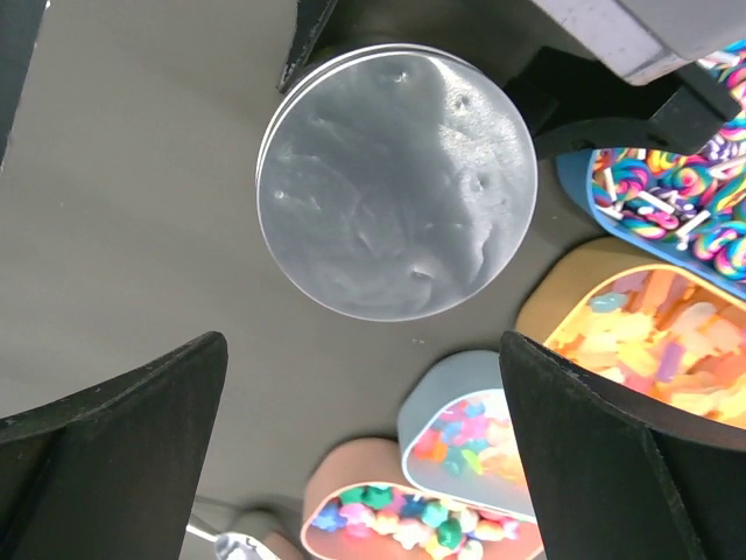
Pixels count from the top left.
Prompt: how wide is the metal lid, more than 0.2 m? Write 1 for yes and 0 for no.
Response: 0

